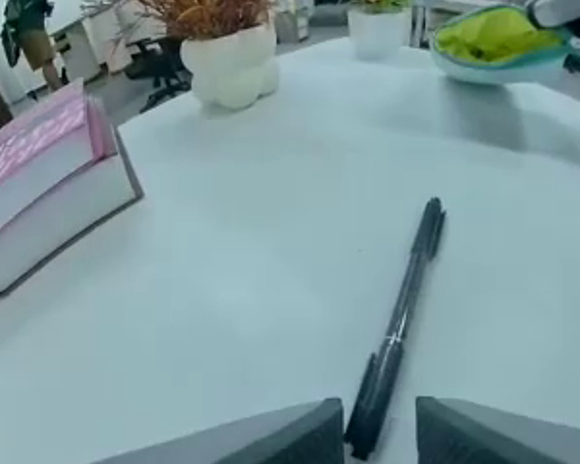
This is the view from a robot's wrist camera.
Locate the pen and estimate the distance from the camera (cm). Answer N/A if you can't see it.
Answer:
[397, 319], 12.1 cm
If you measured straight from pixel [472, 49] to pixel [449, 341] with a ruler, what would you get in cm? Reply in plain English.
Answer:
roughly 26.8 cm
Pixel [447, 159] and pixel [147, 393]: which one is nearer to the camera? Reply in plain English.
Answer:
Pixel [147, 393] is the nearer one.
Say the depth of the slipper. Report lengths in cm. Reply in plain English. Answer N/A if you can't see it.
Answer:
N/A
